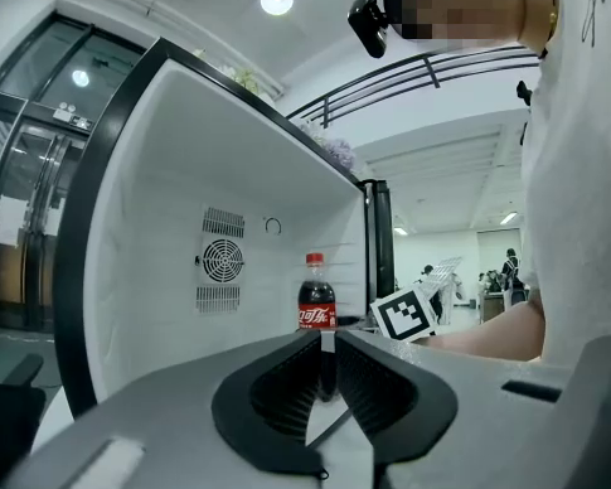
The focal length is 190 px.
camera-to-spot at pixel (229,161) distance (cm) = 27.9
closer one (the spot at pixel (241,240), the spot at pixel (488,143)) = spot at pixel (241,240)
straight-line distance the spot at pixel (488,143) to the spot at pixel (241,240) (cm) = 304.6
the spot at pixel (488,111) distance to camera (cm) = 110.4
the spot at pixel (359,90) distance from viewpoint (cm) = 207.5
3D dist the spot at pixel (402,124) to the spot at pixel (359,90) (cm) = 89.8
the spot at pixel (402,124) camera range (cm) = 174.0
